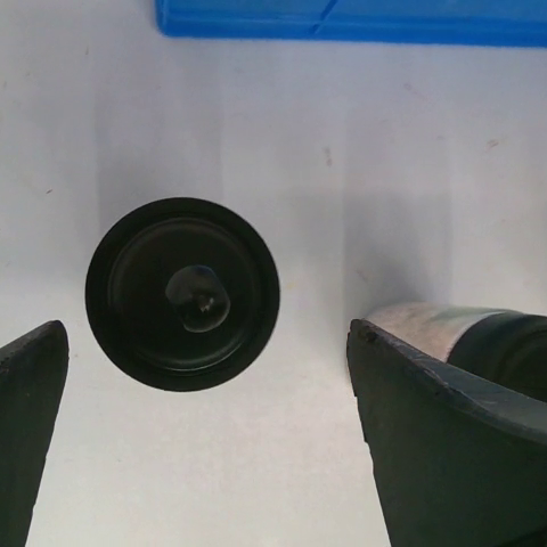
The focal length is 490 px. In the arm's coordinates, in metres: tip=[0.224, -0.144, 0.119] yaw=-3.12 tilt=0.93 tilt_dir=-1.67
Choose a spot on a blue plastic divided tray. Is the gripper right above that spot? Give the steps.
Blue plastic divided tray: at (546, 23)
Going straight down, the gripper lands at: (206, 332)
Error right in the picture ≈ 0.204 m
Error up in the picture ≈ 0.161 m
Picture right, in the arm's axes = (cos(yaw), sin(yaw)) = (cos(-3.12), sin(-3.12)) = (-1.000, -0.022)
Picture up, in the arm's axes = (-sin(yaw), cos(yaw)) = (0.022, -1.000)
Move = error right * picture right + error up * picture up = 0.204 * (-1.000, -0.022) + 0.161 * (0.022, -1.000) = (-0.200, -0.165) m
Goal = tip + move = (0.224, -0.144) + (-0.200, -0.165) = (0.024, -0.309) m
Length of the move = sqrt((-0.200)^2 + (-0.165)^2) = 0.259 m
Lined up (within 0.02 m)? 0.259 >= 0.02, so no
